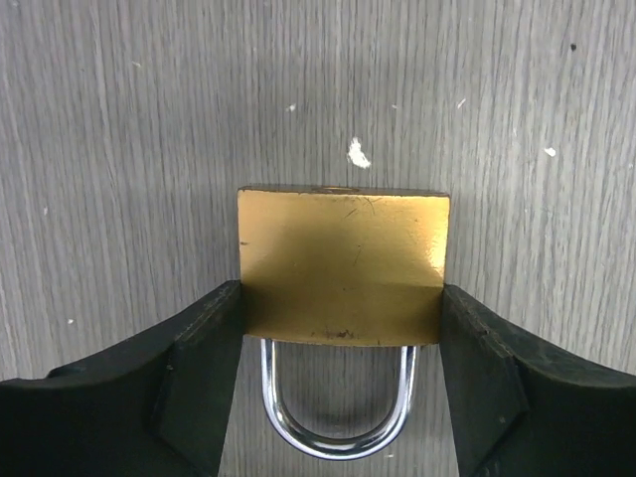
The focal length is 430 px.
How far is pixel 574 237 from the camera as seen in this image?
0.455 ft

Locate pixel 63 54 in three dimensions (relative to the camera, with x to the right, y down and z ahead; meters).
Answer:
(-0.089, -0.064, 0.155)

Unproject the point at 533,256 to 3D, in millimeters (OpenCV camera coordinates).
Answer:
(74, 6, 142)

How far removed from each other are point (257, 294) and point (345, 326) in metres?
0.030

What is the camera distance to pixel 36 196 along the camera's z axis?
0.168 metres

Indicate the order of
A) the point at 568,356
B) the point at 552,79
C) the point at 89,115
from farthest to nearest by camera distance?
the point at 89,115 → the point at 552,79 → the point at 568,356

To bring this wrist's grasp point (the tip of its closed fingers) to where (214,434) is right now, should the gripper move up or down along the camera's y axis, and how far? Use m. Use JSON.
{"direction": "down", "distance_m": 0.033}

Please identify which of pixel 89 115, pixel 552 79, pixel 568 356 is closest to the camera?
pixel 568 356

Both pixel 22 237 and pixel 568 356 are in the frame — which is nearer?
pixel 568 356

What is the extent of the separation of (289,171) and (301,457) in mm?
114

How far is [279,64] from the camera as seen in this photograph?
144mm

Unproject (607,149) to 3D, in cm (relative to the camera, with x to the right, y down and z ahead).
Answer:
(9.4, -2.9, 13.2)

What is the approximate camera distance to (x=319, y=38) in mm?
140

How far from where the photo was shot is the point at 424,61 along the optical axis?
13.6cm

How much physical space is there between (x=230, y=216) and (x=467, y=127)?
0.088 meters

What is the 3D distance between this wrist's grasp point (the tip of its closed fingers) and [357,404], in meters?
0.048

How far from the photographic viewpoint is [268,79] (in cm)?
14.5

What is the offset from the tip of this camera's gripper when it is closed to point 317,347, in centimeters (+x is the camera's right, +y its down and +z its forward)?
(-0.7, 2.2, 1.3)

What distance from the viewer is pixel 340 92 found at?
0.467 feet

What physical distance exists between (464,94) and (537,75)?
0.023 meters

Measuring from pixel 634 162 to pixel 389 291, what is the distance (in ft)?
0.295

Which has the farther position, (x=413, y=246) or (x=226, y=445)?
(x=226, y=445)

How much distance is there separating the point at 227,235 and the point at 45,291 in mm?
80

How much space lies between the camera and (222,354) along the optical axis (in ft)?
0.397

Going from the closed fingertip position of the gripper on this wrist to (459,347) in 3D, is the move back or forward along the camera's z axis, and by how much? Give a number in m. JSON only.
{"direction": "back", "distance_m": 0.036}

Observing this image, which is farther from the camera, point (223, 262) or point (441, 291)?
point (223, 262)

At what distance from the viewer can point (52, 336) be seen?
18.0 centimetres
